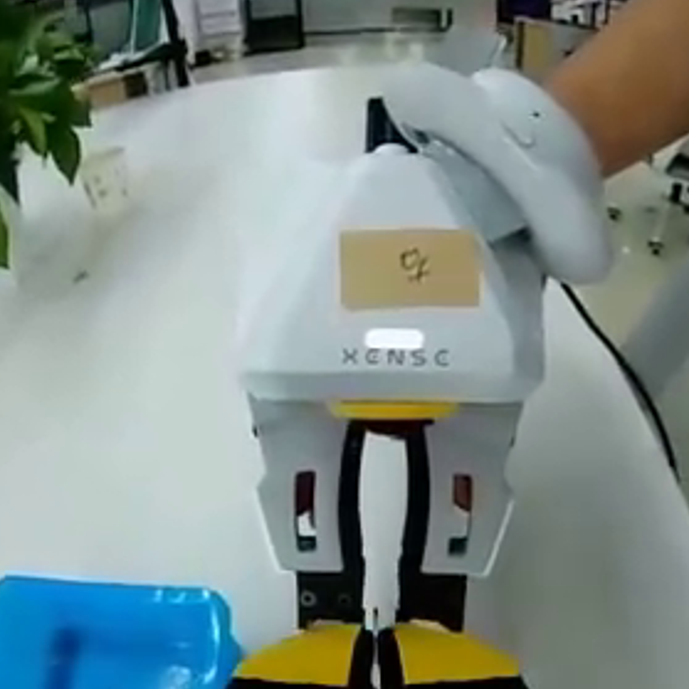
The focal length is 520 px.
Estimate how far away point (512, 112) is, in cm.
9.2
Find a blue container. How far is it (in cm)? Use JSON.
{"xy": [95, 670], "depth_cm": 20.8}
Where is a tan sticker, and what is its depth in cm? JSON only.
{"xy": [391, 270], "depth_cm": 9.5}
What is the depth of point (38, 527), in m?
0.272
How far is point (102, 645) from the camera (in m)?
0.218
